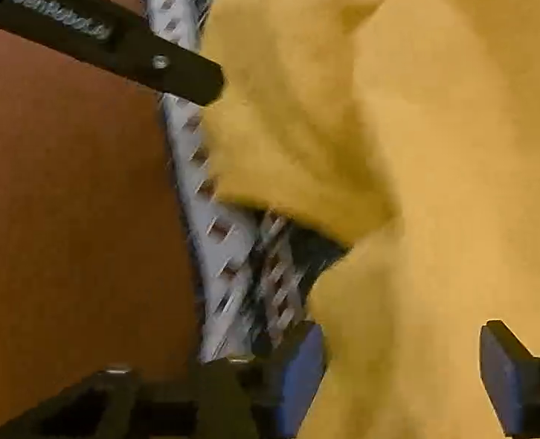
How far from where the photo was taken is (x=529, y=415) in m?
0.083

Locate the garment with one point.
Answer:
[502, 135]

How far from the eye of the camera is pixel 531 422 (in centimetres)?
8.3

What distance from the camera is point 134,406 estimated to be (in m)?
0.083

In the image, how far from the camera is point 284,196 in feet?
0.755
